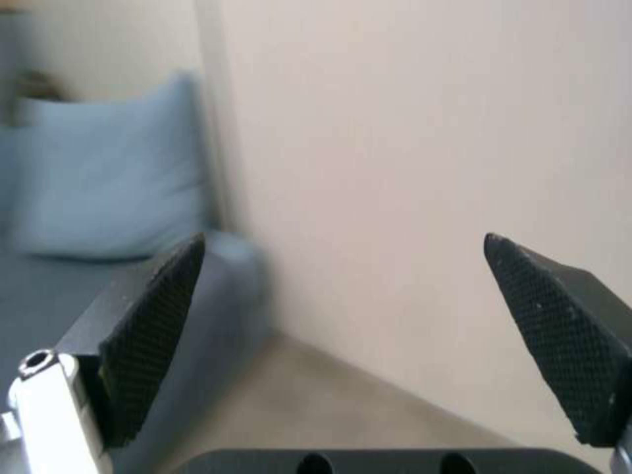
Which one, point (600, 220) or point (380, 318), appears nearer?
point (600, 220)

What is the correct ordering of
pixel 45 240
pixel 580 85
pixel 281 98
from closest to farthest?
pixel 580 85, pixel 281 98, pixel 45 240

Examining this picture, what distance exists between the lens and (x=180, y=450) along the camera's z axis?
863 millimetres

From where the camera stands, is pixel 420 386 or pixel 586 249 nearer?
pixel 586 249

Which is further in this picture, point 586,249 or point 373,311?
point 373,311

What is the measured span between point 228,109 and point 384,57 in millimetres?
488

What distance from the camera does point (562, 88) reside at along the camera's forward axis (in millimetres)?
467

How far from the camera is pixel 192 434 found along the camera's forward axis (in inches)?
35.20

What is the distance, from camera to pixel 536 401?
68.4 cm

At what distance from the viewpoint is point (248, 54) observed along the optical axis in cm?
79.5

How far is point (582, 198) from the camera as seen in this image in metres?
0.503

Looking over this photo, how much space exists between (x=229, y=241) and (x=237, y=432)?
1.412ft

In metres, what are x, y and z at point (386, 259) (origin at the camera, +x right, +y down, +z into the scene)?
(0.170, 0.040, 0.782)

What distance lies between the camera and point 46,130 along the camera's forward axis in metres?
1.055

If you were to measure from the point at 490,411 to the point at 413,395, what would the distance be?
0.660 feet

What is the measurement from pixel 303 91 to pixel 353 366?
2.093 ft

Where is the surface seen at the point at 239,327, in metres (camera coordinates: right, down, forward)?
(-0.226, 0.199, 0.948)

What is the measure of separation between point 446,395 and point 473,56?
2.042 ft

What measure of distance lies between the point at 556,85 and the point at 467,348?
449 mm

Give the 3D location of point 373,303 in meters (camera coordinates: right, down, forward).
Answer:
(0.152, 0.133, 0.864)

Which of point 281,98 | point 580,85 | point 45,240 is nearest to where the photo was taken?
point 580,85

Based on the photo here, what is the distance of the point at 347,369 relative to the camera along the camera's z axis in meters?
1.012

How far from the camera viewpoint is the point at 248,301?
968 mm
